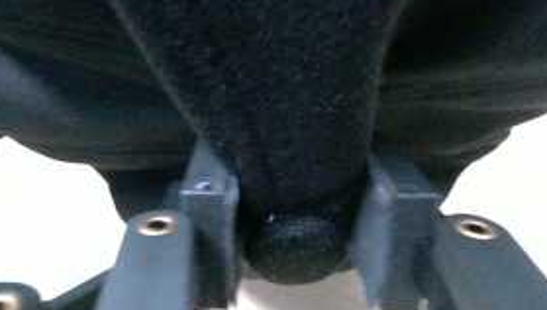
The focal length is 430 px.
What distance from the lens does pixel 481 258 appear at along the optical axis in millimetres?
65

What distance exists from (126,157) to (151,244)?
0.163ft

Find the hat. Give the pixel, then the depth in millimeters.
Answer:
(275, 38), 58 millimeters

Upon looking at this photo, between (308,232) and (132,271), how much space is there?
3.6 centimetres

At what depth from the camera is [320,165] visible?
0.249 ft

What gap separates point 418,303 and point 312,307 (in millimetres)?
163

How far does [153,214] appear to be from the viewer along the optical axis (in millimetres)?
72

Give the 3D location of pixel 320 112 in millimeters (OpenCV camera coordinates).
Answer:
(7, -7, 67)

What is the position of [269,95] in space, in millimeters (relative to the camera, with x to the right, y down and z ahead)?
(-1, -9, 64)

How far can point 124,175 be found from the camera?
0.388 feet

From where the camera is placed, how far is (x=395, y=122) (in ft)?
0.334

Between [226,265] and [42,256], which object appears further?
[42,256]

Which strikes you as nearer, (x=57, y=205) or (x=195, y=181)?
(x=195, y=181)

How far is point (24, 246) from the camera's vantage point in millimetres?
335

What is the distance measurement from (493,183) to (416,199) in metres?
0.236

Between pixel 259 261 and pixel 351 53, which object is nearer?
pixel 351 53

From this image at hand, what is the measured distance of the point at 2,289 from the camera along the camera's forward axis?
0.196ft

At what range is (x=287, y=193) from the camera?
8.0 centimetres
